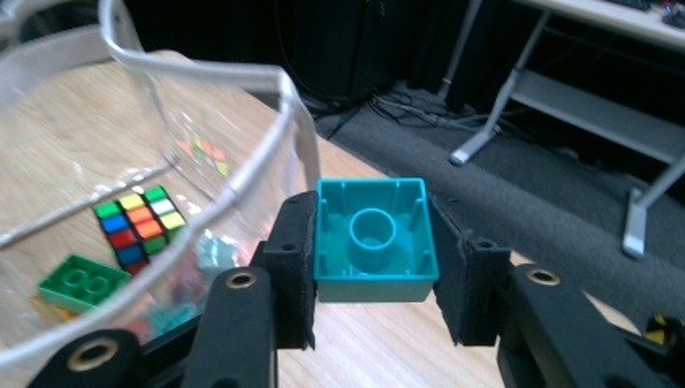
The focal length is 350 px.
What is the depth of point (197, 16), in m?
1.43
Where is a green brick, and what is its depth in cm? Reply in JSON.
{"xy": [83, 283], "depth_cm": 25.3}
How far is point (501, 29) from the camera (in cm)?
173.9
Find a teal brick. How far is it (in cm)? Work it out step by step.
Location: (372, 231)
Endpoints: (376, 178), (376, 301)
Span in the image = 301 - 178 = 123 px
Real span ~ 3.2 cm
Depth = focal length * real span / span in the image = 350 * 3.2 / 123 = 9.1 cm
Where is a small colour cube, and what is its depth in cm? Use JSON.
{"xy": [139, 227], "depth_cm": 27.6}
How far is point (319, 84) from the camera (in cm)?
169.9
